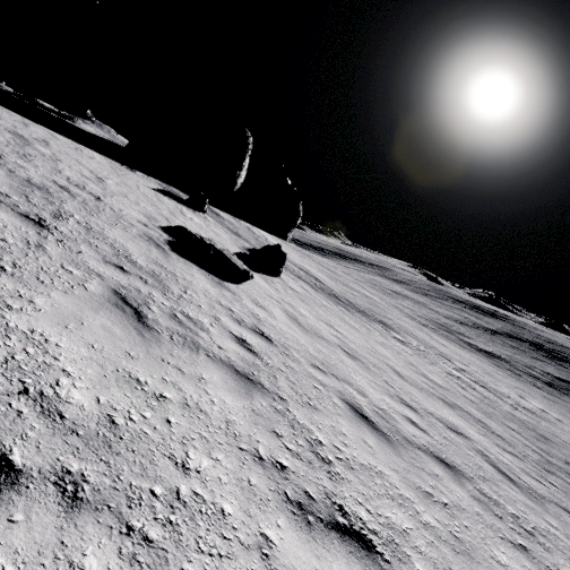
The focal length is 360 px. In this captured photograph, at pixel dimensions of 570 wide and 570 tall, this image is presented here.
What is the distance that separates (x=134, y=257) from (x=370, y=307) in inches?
860

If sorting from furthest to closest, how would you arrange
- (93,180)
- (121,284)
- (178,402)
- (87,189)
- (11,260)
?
(93,180) > (87,189) > (121,284) > (11,260) > (178,402)

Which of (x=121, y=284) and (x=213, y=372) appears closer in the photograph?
(x=213, y=372)

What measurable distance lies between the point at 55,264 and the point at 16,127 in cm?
1040

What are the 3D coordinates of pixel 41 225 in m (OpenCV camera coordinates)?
(-3.71, -0.91, 5.58)

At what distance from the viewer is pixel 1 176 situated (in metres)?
6.54

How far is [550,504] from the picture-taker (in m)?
7.75

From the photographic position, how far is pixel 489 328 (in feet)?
155

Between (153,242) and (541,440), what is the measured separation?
51.9 ft

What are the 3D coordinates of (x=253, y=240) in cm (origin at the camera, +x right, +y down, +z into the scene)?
(-204, -301, 2416)

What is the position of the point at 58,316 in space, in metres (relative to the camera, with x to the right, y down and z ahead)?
(-2.29, 0.31, 3.73)

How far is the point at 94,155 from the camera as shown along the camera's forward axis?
16.2m

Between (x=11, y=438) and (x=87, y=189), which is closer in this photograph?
(x=11, y=438)

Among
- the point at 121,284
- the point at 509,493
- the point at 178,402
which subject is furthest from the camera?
the point at 509,493

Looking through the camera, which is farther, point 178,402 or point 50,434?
point 178,402

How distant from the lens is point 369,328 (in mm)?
18161

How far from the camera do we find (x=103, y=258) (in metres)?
5.83

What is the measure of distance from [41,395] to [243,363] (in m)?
2.92

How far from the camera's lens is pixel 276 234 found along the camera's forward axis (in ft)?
129

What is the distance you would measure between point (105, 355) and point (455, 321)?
45129mm

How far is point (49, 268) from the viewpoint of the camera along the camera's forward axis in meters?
4.51

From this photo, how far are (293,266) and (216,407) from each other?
20686 mm

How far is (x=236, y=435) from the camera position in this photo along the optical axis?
367 centimetres
